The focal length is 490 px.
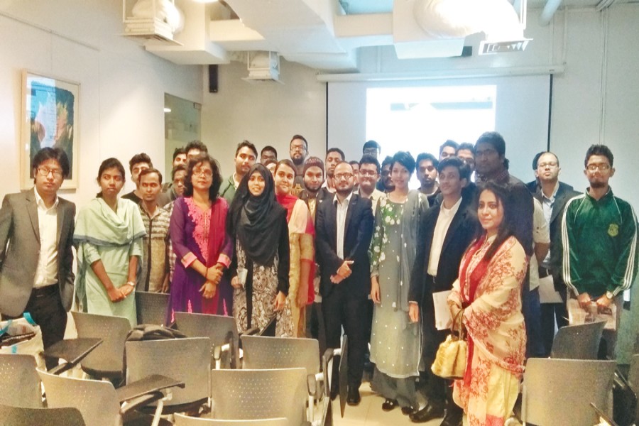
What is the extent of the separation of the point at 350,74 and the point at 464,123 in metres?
1.57

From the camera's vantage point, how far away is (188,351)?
2.23m

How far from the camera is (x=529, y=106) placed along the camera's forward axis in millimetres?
5828

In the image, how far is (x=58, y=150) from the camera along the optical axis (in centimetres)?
303

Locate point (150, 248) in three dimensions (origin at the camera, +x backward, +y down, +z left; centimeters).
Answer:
(-340, 25, 117)

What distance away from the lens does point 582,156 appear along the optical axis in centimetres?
575

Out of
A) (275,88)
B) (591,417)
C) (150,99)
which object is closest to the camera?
(591,417)

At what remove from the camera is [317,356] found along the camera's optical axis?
2.35 metres

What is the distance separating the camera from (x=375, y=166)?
12.6ft

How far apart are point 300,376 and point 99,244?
6.01ft

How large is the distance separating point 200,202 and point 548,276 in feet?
8.35

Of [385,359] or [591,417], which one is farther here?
[385,359]

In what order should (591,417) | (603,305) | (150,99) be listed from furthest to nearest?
(150,99) → (603,305) → (591,417)

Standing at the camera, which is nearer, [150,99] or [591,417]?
[591,417]

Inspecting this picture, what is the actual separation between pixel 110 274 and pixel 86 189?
6.14ft

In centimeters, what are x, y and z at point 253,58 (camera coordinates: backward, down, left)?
(-588, -186, 80)

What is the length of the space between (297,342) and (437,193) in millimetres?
1788

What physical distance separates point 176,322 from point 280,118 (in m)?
4.54

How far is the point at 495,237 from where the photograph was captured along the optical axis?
7.84ft

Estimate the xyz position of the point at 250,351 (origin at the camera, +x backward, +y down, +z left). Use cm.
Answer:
(-234, 66, 33)

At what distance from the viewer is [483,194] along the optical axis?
2.42m

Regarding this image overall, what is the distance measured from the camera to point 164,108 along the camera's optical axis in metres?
5.97
